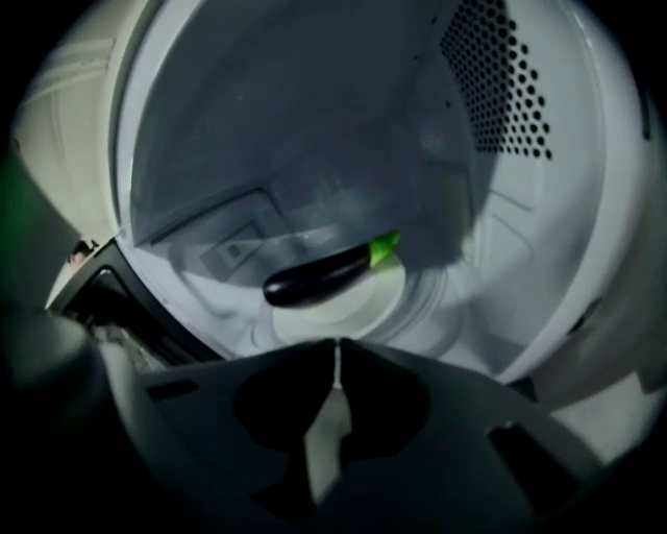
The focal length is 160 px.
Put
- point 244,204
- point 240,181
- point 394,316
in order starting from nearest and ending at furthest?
point 394,316 → point 240,181 → point 244,204

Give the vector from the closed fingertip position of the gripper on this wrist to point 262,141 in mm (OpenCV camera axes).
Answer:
(-81, -200, 43)

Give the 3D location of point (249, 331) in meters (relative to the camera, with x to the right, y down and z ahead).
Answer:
(-0.117, 0.090, 0.187)

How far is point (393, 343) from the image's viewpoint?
10.2cm

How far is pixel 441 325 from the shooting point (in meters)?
0.096

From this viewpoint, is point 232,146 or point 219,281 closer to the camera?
point 232,146

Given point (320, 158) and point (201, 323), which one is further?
point (320, 158)

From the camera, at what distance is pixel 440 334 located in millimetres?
91

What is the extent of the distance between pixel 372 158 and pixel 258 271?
26.5 centimetres

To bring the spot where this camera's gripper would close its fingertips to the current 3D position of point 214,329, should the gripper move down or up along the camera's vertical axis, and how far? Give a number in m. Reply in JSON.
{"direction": "down", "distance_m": 0.031}

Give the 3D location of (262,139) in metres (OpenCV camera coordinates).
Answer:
(-0.087, -0.147, 0.145)

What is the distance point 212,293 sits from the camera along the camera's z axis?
7.17 inches

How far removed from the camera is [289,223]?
323mm

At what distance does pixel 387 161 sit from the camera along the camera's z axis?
0.670 ft

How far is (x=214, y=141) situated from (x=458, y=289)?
257 mm

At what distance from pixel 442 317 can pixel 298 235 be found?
1.013 ft

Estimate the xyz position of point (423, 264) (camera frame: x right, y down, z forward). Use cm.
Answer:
(9.1, 0.0, 15.1)

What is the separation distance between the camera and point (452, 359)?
75 mm

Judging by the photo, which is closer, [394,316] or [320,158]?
[394,316]

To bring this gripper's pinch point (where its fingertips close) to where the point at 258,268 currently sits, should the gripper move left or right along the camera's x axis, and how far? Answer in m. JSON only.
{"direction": "left", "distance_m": 0.132}

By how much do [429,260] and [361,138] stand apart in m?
0.193

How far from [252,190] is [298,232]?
5.08 inches

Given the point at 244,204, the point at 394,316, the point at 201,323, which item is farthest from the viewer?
the point at 244,204

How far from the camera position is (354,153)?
0.683 feet

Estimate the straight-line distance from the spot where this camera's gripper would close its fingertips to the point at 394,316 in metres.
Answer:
0.057

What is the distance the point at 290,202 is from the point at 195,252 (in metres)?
0.187

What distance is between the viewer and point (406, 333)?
0.104m
